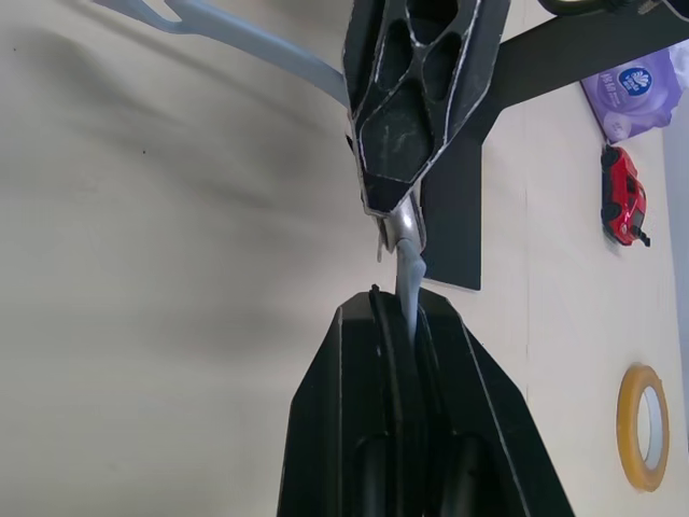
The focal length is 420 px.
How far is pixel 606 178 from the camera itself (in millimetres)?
409

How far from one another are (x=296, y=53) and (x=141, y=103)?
70 millimetres

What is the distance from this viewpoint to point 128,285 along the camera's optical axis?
126 millimetres

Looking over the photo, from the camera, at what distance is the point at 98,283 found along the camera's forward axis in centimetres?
12.1

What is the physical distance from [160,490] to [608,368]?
0.38 m

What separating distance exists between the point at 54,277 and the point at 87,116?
0.05m

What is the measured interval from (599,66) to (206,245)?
0.678 ft

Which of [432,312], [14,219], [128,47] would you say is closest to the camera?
[432,312]

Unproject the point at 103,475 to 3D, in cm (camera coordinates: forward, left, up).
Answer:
(11.7, 6.8, -6.2)

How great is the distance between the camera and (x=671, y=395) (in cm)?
48.1

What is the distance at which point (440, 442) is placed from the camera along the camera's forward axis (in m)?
0.06

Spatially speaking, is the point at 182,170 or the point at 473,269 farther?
the point at 473,269

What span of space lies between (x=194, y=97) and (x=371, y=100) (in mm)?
100

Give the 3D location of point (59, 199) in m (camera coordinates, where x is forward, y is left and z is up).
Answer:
(0.117, 0.080, 0.015)

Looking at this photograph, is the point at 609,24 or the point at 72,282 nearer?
the point at 72,282

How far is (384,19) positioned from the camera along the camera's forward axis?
0.07 meters

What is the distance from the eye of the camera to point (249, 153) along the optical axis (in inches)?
6.22

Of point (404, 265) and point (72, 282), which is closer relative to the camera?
point (404, 265)

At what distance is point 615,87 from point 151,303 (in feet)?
1.44

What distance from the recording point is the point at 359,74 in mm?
72

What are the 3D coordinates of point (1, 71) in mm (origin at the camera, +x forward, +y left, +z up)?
(111, 92, 49)

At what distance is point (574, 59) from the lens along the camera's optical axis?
0.20 m

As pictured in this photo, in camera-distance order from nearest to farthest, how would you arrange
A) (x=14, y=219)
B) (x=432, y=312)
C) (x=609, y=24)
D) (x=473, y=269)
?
(x=432, y=312)
(x=14, y=219)
(x=609, y=24)
(x=473, y=269)
